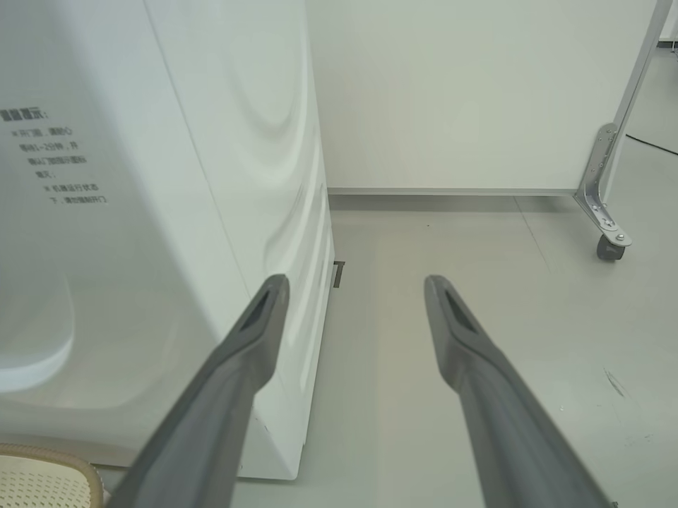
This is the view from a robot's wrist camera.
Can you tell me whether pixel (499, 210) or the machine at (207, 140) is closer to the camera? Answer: the machine at (207, 140)
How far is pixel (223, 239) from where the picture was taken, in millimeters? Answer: 232 millimeters
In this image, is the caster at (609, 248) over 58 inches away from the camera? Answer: no
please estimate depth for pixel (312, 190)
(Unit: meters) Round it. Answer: 0.51 meters
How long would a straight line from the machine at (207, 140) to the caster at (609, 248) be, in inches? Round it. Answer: 32 inches
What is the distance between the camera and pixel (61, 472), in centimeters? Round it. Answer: 35 centimeters
